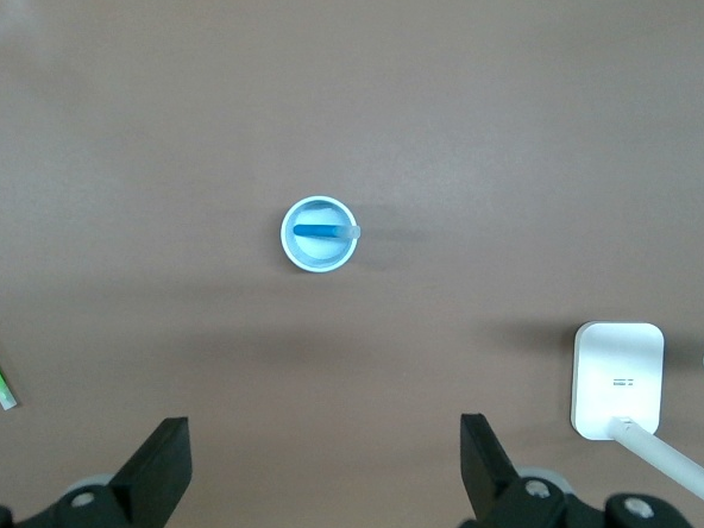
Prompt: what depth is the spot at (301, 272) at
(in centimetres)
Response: 64.1 cm

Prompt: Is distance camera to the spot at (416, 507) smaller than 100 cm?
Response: yes

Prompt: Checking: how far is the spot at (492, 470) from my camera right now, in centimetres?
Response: 11.5 cm

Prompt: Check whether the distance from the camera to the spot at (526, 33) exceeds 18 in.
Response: yes

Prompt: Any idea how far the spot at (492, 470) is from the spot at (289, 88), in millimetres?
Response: 592 mm

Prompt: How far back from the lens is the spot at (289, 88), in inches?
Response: 24.3 in

